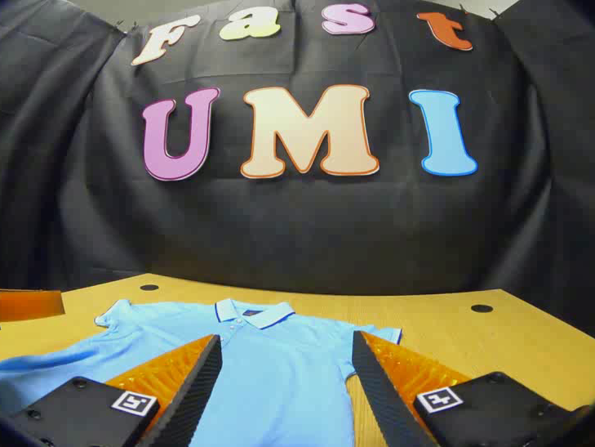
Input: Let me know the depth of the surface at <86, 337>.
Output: About 0.284 m from the camera.
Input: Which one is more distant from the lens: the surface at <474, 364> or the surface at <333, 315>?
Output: The surface at <333, 315>, I'd say.
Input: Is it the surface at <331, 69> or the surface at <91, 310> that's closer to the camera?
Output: Pretty sure it's the surface at <91, 310>.
